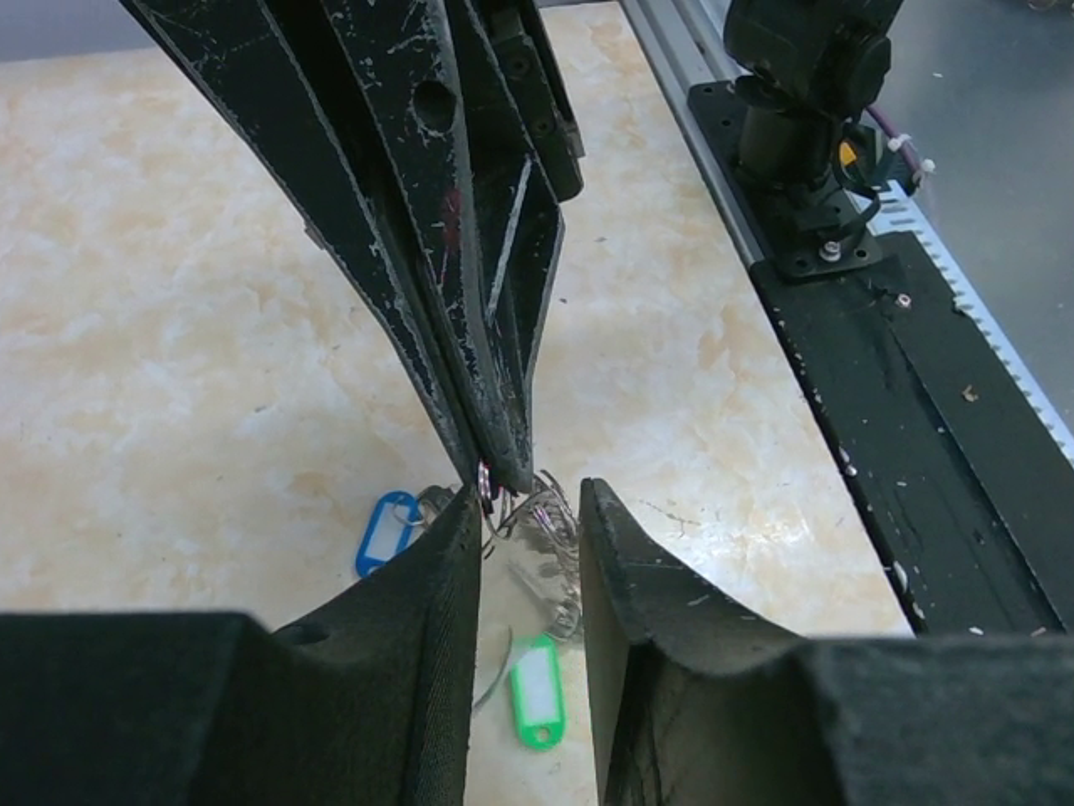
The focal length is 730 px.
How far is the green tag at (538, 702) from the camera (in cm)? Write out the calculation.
Physical span ≈ 4.4 cm
Endpoints: (531, 645), (544, 750)
Span in pixels = √((544 - 531)² + (750 - 645)²) = 106 px
Depth = focal length · physical span / span in pixels = 730 · 4.4 / 106 = 30.3 cm
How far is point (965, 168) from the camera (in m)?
0.514
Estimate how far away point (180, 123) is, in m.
0.540
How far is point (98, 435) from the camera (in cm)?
39.4
